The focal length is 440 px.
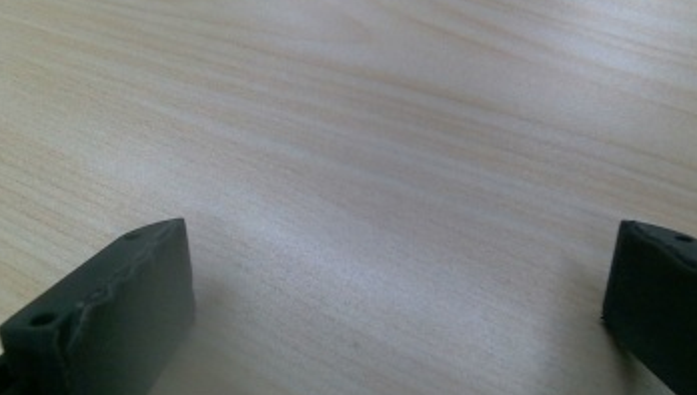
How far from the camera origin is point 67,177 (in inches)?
4.81

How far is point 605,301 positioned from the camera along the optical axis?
0.10 m

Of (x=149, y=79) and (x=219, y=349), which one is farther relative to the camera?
(x=149, y=79)

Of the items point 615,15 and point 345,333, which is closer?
point 345,333

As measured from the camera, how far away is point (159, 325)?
0.243 feet

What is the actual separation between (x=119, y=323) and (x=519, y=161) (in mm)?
106

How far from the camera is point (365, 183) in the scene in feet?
0.39

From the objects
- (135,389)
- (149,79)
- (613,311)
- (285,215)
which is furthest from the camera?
(149,79)

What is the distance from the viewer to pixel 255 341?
10.0cm

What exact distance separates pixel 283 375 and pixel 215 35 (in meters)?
0.11

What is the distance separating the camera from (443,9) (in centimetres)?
15.4

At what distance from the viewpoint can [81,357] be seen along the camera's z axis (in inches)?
2.17

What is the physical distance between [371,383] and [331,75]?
3.62 inches

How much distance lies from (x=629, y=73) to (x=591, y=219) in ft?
0.19

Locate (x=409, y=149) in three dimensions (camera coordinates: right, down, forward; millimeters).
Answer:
(18, -14, 125)

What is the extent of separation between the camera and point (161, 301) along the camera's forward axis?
0.07m

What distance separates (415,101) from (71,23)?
120mm

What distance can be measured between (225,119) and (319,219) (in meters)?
0.04

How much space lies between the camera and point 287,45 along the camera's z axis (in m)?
0.15

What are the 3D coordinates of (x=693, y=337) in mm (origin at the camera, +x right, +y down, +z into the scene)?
(56, 23, 68)

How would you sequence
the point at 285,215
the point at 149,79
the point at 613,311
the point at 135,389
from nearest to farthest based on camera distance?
the point at 135,389
the point at 613,311
the point at 285,215
the point at 149,79

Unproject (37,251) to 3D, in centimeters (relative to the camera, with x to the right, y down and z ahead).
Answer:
(-7.9, 1.4, 11.2)

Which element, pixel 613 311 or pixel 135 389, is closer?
pixel 135 389
